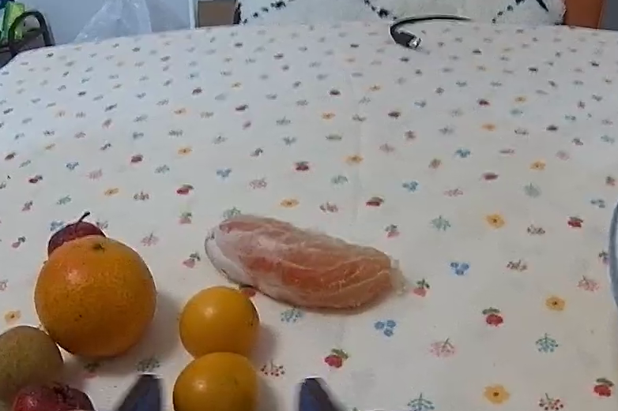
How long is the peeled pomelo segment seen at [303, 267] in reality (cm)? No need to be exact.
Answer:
Around 7 cm long.
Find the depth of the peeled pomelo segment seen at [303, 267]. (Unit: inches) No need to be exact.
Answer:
That's 8 in.
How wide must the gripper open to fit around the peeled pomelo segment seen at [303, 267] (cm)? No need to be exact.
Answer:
Maybe 3 cm.
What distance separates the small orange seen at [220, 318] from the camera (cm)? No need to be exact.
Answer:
I'd estimate 18 cm.
